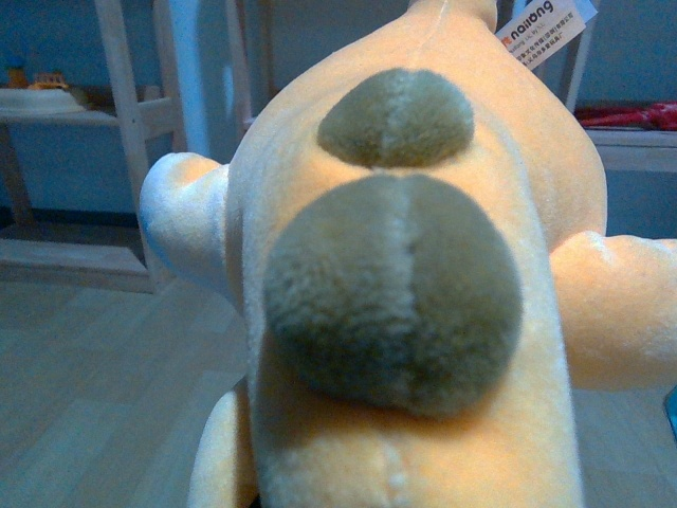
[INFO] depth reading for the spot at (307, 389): 72 millimetres
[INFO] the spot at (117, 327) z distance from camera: 1080 millimetres
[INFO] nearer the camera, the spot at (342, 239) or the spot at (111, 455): the spot at (342, 239)
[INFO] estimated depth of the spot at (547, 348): 77 millimetres
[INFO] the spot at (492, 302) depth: 66 millimetres
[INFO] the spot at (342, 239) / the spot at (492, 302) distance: 26 millimetres
